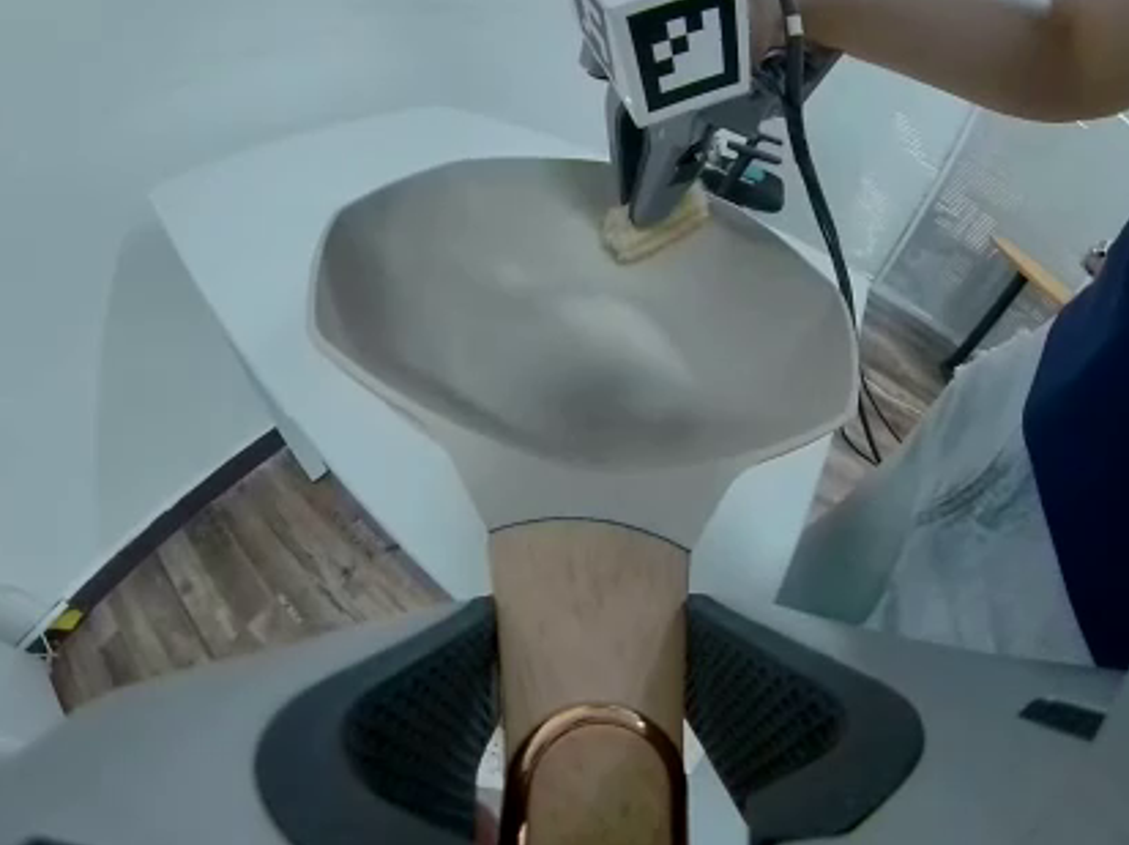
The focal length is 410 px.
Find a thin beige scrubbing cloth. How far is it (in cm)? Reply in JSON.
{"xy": [621, 236], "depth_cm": 31.4}
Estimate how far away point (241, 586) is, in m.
0.745
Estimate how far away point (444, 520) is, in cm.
20.9
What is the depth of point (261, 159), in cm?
48.6
